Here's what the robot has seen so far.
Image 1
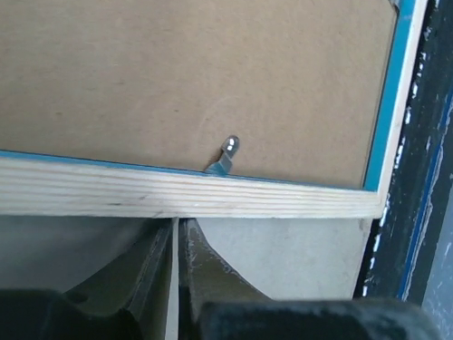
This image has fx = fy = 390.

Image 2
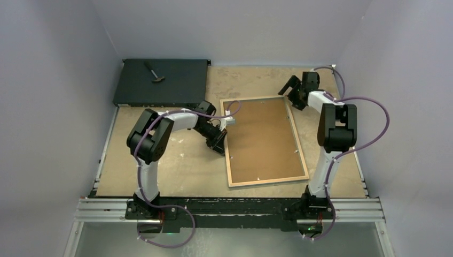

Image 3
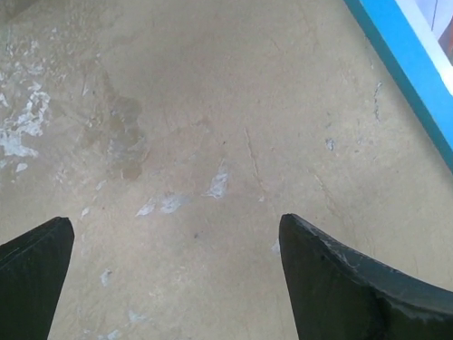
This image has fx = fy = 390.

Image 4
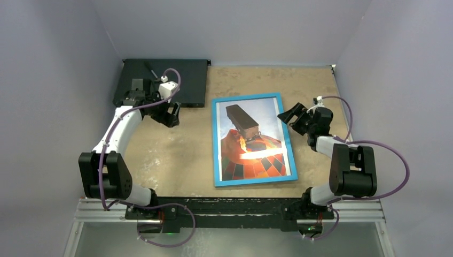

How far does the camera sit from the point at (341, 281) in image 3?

0.093 metres.

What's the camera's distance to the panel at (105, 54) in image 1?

That's 0.116 metres.

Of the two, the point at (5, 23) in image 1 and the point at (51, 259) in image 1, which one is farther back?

The point at (51, 259) in image 1 is farther.

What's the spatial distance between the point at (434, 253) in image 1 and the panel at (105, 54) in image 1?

About 0.347 metres apart.

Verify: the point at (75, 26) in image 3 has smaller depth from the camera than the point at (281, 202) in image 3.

yes

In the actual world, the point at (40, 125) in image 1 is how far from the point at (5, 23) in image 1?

That's roughly 0.028 metres.

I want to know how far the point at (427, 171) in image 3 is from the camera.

Close to 0.310 metres.

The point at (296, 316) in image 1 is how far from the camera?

Roughly 0.033 metres.

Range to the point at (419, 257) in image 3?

0.325 metres from the camera.

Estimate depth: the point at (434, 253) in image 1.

I'd say 0.361 metres.

